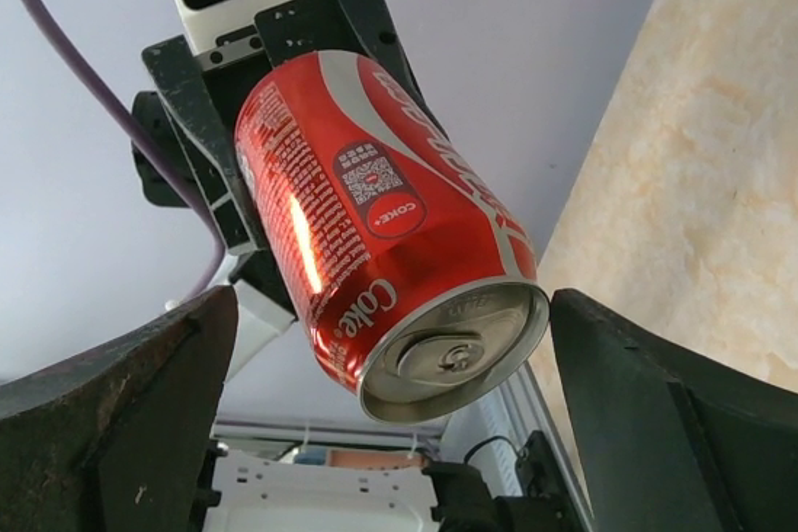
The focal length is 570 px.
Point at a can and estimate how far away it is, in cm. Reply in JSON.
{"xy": [407, 266], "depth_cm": 12.7}
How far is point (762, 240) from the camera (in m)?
0.385
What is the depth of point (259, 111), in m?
0.179
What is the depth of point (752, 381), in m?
0.087
